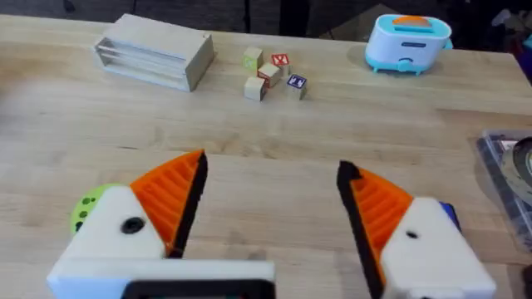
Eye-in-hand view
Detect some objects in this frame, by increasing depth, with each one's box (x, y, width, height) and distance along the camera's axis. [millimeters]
orange toy bread slice: [131, 150, 77, 108]; 146 mm
blue object: [440, 202, 21, 30]; 411 mm
green round object: [71, 184, 50, 51]; 414 mm
clear plastic case: [477, 130, 55, 122]; 483 mm
wooden letter block: [244, 77, 22, 24]; 531 mm
wooden letter block: [287, 75, 20, 25]; 538 mm
blue object: [287, 75, 20, 14]; 542 mm
white wooden box: [93, 14, 121, 77]; 544 mm
toy toaster: [366, 14, 86, 61]; 544 mm
blue object: [377, 15, 74, 22]; 547 mm
wooden letter block: [257, 63, 25, 25]; 552 mm
wooden letter block: [272, 54, 19, 23]; 572 mm
blue object: [366, 55, 64, 21]; 578 mm
wooden letter block: [243, 47, 21, 25]; 579 mm

